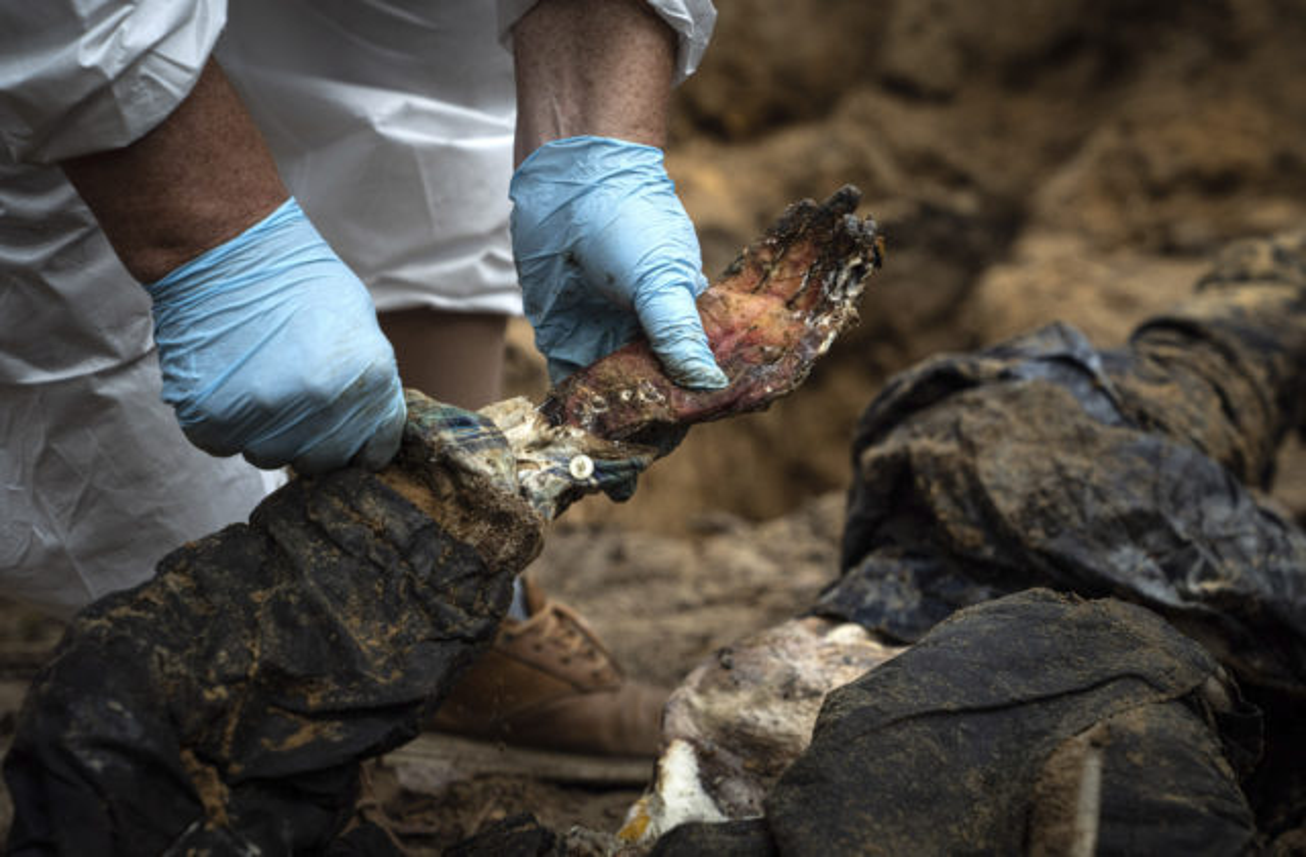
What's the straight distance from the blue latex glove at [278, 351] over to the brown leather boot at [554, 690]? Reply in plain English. Estimated: 17 inches.
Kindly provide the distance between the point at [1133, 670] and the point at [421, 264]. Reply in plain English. Around 24 inches, point to point.
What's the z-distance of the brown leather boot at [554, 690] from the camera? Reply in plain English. The camera is 39 inches from the brown leather boot at [554, 690].
